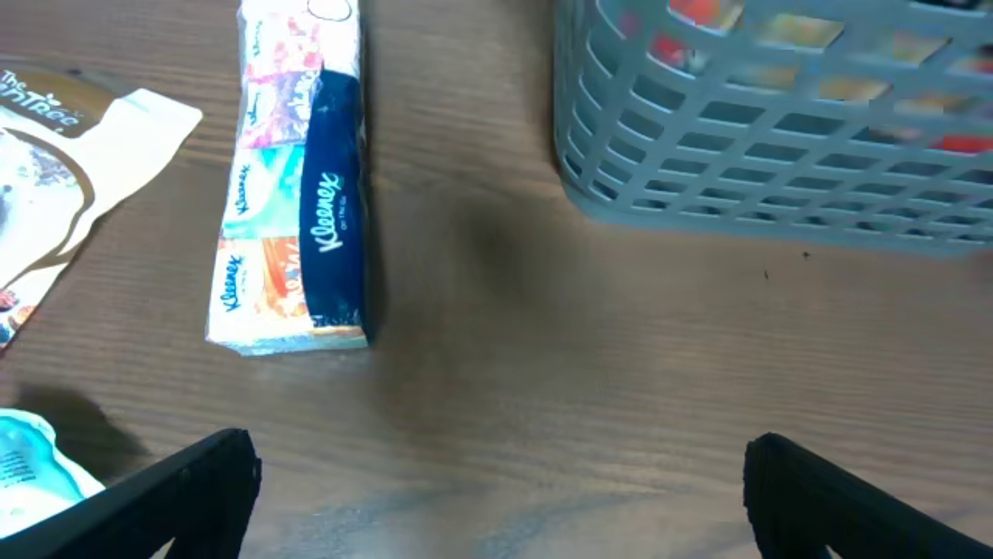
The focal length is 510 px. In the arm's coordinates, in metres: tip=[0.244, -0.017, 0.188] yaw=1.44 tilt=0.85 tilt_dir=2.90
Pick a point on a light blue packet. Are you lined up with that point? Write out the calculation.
Light blue packet: at (31, 457)
Where the gripper would land if lowered straight down: (451, 477)
Offset right in the picture: about -0.203 m
Offset up in the picture: about 0.007 m
Picture right, in the arm's axes = (cos(yaw), sin(yaw)) = (cos(1.44), sin(1.44)) = (0.130, 0.991)
Picture up, in the arm's axes = (-sin(yaw), cos(yaw)) = (-0.991, 0.130)
Move = offset right * picture right + offset up * picture up = -0.203 * (0.130, 0.991) + 0.007 * (-0.991, 0.130) = (-0.033, -0.200) m
Goal = tip + move = (0.244, -0.017) + (-0.033, -0.200) = (0.211, -0.217) m
Distance to move = sqrt((-0.033)^2 + (-0.200)^2) = 0.203 m
Lined up (within 0.02 m)? 0.203 >= 0.02, so no
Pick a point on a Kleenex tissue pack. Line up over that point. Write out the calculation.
Kleenex tissue pack: at (295, 185)
Where the gripper would land if lowered straight down: (451, 477)
Offset right in the picture: about -0.091 m
Offset up in the picture: about 0.143 m
Picture right, in the arm's axes = (cos(yaw), sin(yaw)) = (cos(1.44), sin(1.44)) = (0.130, 0.991)
Picture up, in the arm's axes = (-sin(yaw), cos(yaw)) = (-0.991, 0.130)
Move = offset right * picture right + offset up * picture up = -0.091 * (0.130, 0.991) + 0.143 * (-0.991, 0.130) = (-0.154, -0.072) m
Goal = tip + move = (0.244, -0.017) + (-0.154, -0.072) = (0.090, -0.089) m
Distance to move = sqrt((-0.154)^2 + (-0.072)^2) = 0.170 m
Already lined up (within 0.02 m)? 0.170 >= 0.02, so no
